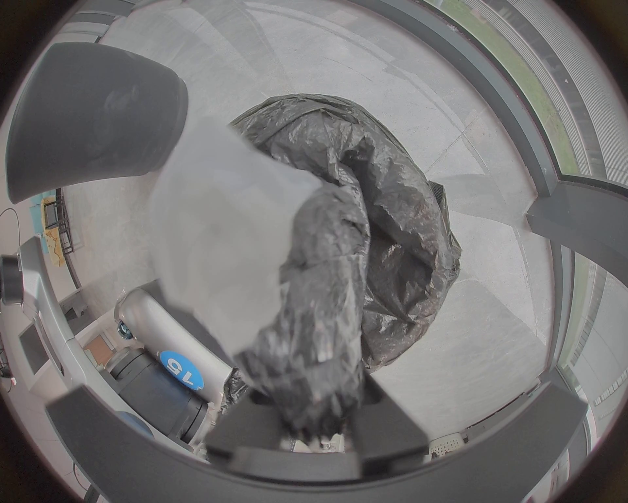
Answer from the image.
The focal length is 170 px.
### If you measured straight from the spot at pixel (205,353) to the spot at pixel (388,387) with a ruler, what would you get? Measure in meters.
0.60m

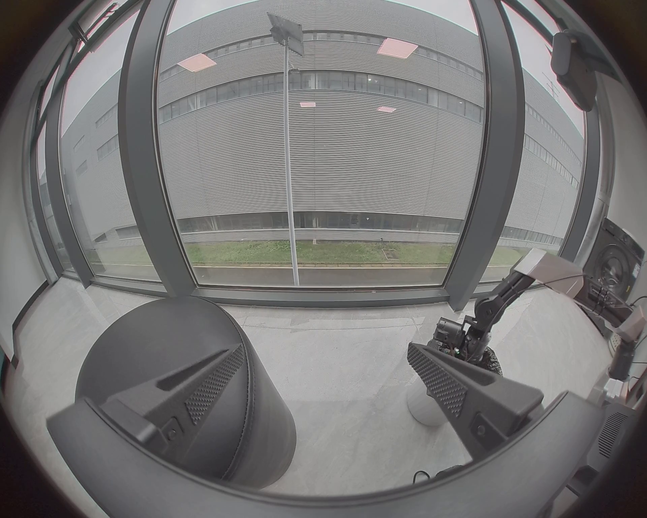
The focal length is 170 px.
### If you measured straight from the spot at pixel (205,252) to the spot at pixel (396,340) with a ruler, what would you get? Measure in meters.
0.93m

